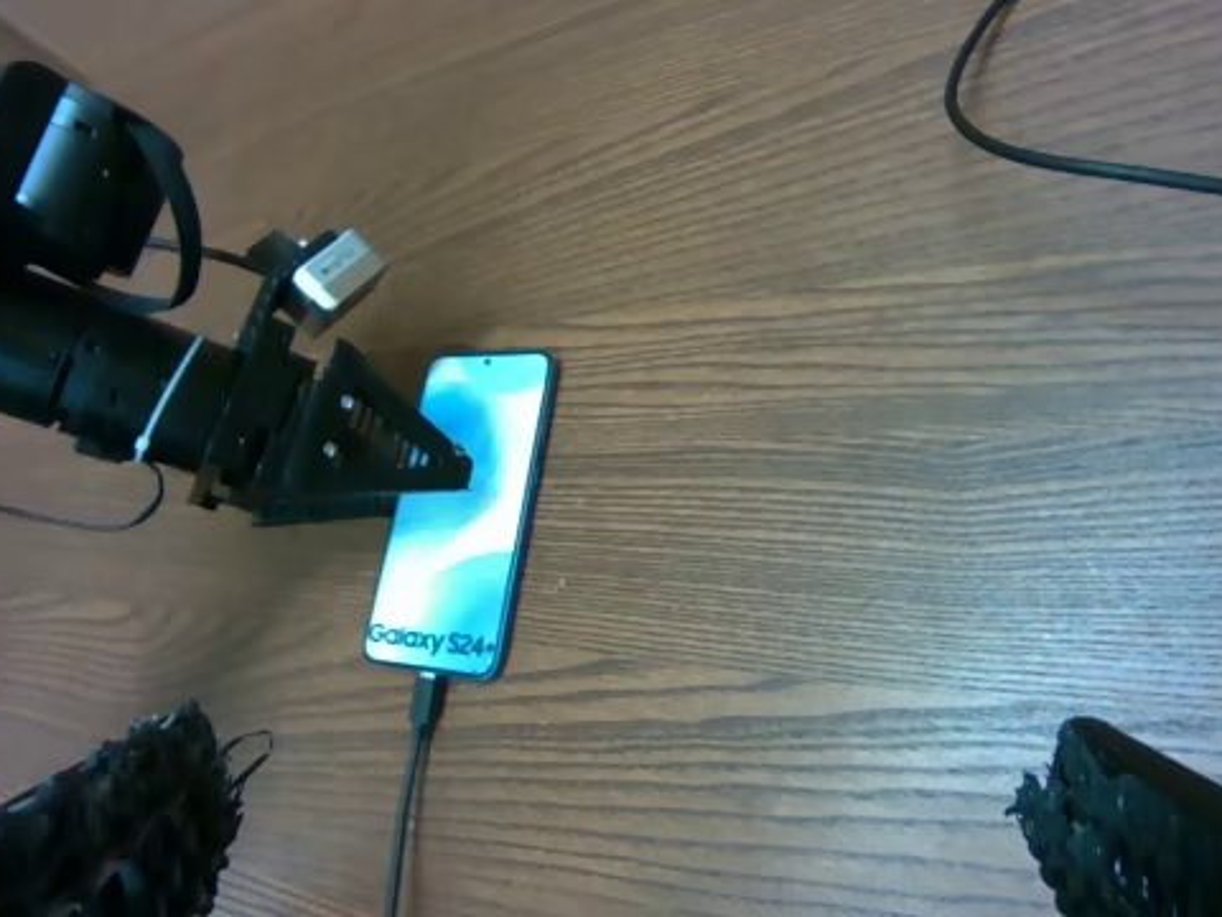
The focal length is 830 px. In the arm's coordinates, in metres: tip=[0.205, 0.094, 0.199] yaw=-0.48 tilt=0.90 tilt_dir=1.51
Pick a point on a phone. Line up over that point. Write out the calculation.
Phone: pixel (459, 536)
Where the gripper would land: (948, 769)
Gap right in the image ~ -0.214 m
Gap up in the image ~ 0.103 m
Image right, in the arm's axes = (cos(yaw), sin(yaw)) = (cos(-0.48), sin(-0.48)) = (0.887, -0.462)
Image up, in the arm's axes = (-sin(yaw), cos(yaw)) = (0.462, 0.887)
Move = gap right * image right + gap up * image up = -0.214 * (0.887, -0.462) + 0.103 * (0.462, 0.887) = (-0.142, 0.190) m
Target = tip + move = (0.205, 0.094) + (-0.142, 0.190) = (0.063, 0.284) m
Length of the move = sqrt((-0.142)**2 + 0.190**2) = 0.237 m
Already lined up (within 0.02 m)? 0.237 >= 0.02, so no
